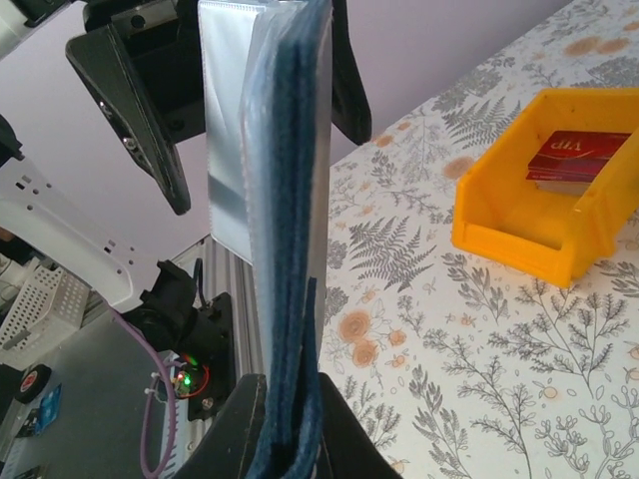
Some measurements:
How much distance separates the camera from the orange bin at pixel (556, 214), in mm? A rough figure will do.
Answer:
443 mm.
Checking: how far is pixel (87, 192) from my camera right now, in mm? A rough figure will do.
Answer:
736 mm.
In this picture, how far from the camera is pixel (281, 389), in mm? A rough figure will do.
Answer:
69 mm.
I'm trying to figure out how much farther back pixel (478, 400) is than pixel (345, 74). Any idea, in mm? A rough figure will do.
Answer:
205 mm.
